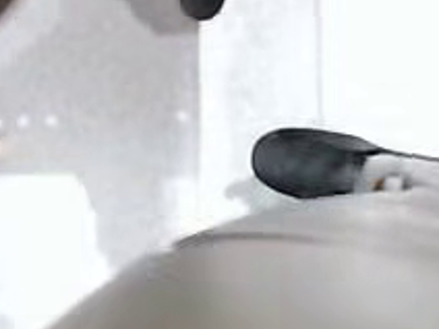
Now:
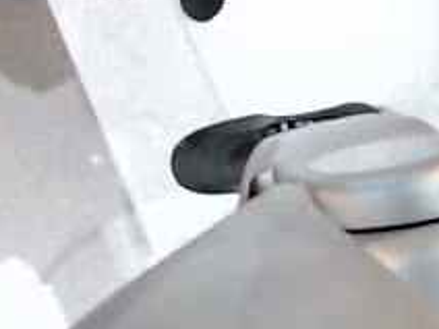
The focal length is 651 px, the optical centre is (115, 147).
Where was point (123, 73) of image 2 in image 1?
[243, 46]
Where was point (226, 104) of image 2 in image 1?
[326, 113]
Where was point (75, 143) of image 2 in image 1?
[170, 94]
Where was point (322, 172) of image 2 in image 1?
out of view
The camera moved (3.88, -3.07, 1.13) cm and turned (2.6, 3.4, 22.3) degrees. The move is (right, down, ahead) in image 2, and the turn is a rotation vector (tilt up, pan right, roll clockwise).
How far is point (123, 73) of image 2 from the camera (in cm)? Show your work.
Same point in image 1: (243, 46)
Lens distortion: small
Without the rotation = (243, 46) rotated by (-2.6, -3.4, -22.3) degrees = (162, 43)
Shift in x = 162 - 123 = 39 px
Pixels from centre = 162 - 115 = 47 px
Depth = (focal length · move right - pixels from centre · move ahead) / shift = (651 · 3.88 - 47 · 1.13) / 39 = (2525.88 - 53.11) / 39 = 2472.77 / 39 = 63.4 cm
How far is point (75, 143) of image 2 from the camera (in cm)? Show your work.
Same point in image 1: (170, 94)
Lens distortion: small
Without the rotation = (170, 94) rotated by (-2.6, -3.4, -22.3) degrees = (114, 114)
Shift in x = 114 - 75 = 39 px
Pixels from centre = 114 - 115 = -1 px
Depth = (focal length · move right - pixels from centre · move ahead) / shift = (651 · 3.88 - (-1) · 1.13) / 39 = (2525.88 - (-1.13)) / 39 = 2527.01 / 39 = 64.8 cm
